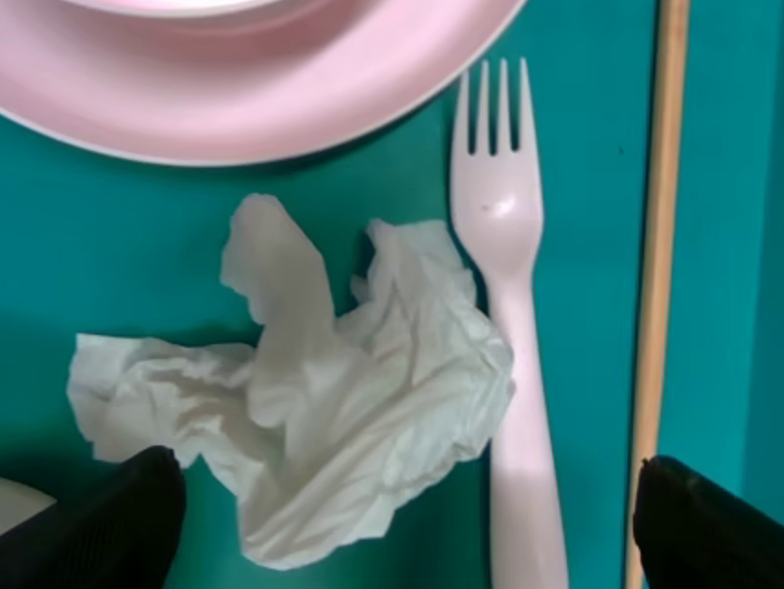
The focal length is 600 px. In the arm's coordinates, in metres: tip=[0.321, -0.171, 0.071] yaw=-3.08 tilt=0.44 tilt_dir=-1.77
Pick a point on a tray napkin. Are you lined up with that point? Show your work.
Tray napkin: at (319, 416)
Spot straight below the gripper: (389, 426)
Gap right in the image ≈ -0.014 m
Gap up in the image ≈ 0.001 m
Image right, in the arm's axes = (cos(yaw), sin(yaw)) = (cos(-3.08), sin(-3.08)) = (-0.998, -0.062)
Image up, in the arm's axes = (-sin(yaw), cos(yaw)) = (0.062, -0.998)
Move = gap right × image right + gap up × image up = -0.014 × (-0.998, -0.062) + 0.001 × (0.062, -0.998) = (0.014, 0.000) m
Goal = tip + move = (0.321, -0.171) + (0.014, 0.000) = (0.335, -0.171) m
Length of the move = √(0.014² + 0.000²) = 0.014 m
Lined up (within 0.02 m)? 0.014 < 0.02, so yes
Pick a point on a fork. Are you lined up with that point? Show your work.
Fork: at (507, 304)
Spot straight below the gripper: (389, 426)
Gap right in the image ≈ 0.034 m
Gap up in the image ≈ 0.022 m
Image right, in the arm's axes = (cos(yaw), sin(yaw)) = (cos(-3.08), sin(-3.08)) = (-0.998, -0.062)
Image up, in the arm's axes = (-sin(yaw), cos(yaw)) = (0.062, -0.998)
Move = gap right × image right + gap up × image up = 0.034 × (-0.998, -0.062) + 0.022 × (0.062, -0.998) = (-0.033, -0.024) m
Goal = tip + move = (0.321, -0.171) + (-0.033, -0.024) = (0.288, -0.195) m
Length of the move = √((-0.033)² + (-0.024)²) = 0.041 m
Lined up (within 0.02 m)? 0.041 ≥ 0.02, so no
